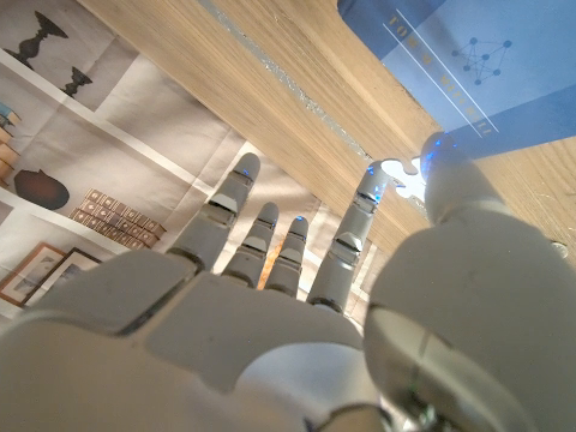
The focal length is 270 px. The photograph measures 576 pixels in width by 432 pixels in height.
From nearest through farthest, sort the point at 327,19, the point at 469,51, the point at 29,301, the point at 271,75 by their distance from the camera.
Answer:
1. the point at 469,51
2. the point at 327,19
3. the point at 271,75
4. the point at 29,301

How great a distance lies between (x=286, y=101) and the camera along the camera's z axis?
1.183ft

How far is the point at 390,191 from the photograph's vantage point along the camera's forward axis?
1.309 ft

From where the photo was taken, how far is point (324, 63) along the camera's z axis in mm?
265

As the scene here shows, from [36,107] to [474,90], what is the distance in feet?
1.99

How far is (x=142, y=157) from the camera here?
1.699 feet

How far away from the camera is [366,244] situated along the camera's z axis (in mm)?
664

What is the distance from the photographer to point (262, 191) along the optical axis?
0.58 m

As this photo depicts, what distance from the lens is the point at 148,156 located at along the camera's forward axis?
20.49 inches

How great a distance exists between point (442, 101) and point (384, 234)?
0.41 metres

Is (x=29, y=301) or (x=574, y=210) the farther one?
(x=29, y=301)

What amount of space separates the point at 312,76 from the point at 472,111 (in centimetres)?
16.4

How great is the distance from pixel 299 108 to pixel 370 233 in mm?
360

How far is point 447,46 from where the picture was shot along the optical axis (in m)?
0.16

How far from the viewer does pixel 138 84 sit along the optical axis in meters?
0.52

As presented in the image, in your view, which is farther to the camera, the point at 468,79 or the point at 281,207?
the point at 281,207

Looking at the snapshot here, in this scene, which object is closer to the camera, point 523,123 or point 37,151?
point 523,123

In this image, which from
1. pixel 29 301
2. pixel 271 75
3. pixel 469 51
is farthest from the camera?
pixel 29 301

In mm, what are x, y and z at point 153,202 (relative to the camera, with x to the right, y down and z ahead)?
(-247, -23, 526)

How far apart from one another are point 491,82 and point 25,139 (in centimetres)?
62.1

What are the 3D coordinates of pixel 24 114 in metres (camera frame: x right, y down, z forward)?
(-0.409, -0.146, 0.468)

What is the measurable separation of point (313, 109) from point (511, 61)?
0.723 feet

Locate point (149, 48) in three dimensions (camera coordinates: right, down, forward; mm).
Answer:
(-219, -248, 463)
